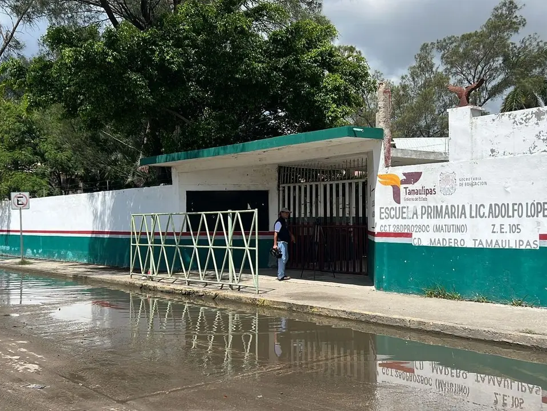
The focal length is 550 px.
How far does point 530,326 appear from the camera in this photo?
741 centimetres

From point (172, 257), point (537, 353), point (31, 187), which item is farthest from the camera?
point (31, 187)

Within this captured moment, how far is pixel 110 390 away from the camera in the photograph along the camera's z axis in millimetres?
5319

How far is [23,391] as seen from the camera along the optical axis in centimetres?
526

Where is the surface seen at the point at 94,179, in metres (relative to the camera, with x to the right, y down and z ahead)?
(-7.81, -1.13, 24.16)

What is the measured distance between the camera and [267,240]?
632 inches

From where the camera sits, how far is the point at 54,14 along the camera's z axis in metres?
20.8

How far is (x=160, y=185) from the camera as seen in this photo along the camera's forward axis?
16565 mm

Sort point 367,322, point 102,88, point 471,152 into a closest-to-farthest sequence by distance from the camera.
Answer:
point 367,322
point 471,152
point 102,88

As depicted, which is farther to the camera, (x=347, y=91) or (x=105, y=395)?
(x=347, y=91)

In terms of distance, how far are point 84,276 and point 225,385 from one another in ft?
36.5

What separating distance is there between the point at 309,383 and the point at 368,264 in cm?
785

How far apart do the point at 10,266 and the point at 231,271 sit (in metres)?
11.4

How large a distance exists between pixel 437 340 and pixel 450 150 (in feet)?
15.5

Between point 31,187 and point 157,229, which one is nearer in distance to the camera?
point 157,229

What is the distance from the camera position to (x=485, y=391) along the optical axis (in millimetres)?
5264

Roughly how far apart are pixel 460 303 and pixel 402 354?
304 centimetres

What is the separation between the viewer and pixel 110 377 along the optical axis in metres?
5.77

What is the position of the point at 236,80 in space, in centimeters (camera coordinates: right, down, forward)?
(-106, -357, 1571)

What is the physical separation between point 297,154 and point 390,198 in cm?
297

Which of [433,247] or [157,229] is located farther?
[157,229]

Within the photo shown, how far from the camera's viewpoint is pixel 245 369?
20.0 feet

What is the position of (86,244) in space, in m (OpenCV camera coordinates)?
(-6.52, 1.37, 19.38)
